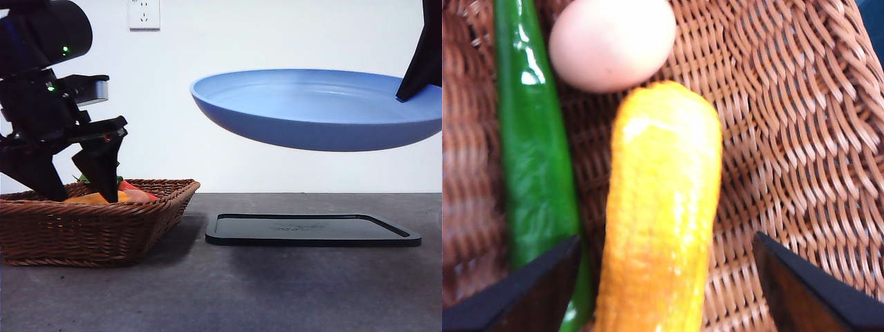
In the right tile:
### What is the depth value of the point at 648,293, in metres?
About 0.119 m

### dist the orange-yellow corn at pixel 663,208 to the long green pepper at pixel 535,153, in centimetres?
About 6.0 cm

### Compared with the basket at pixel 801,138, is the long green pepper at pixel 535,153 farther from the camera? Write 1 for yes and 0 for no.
0

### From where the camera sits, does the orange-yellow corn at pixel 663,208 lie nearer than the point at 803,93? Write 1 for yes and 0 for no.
1

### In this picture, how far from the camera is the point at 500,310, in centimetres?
About 7.4 cm

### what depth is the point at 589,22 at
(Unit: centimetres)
About 14.0 cm

